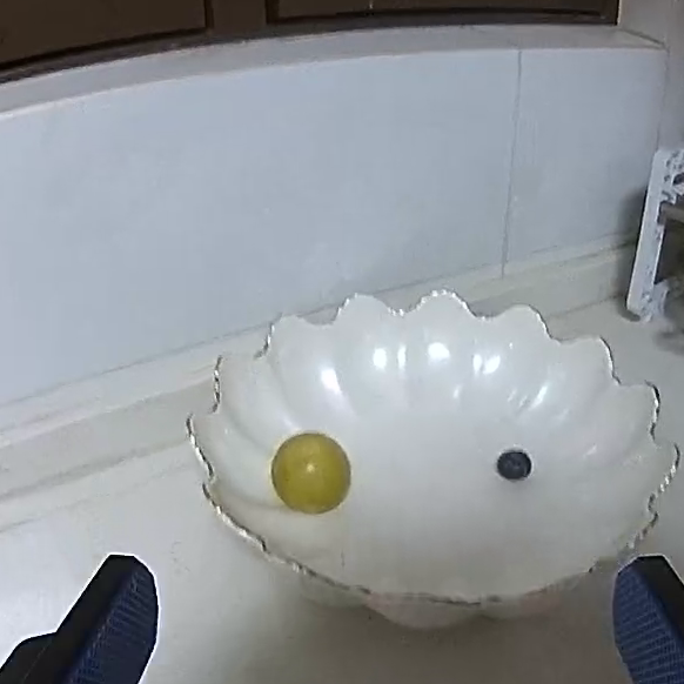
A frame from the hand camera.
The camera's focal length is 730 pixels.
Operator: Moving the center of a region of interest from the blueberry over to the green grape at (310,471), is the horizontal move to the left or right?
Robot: Left
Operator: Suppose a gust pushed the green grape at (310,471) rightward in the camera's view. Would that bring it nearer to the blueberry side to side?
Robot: Yes
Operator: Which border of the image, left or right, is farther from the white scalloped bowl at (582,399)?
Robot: Left
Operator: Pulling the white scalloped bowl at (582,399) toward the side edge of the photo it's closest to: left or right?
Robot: Right
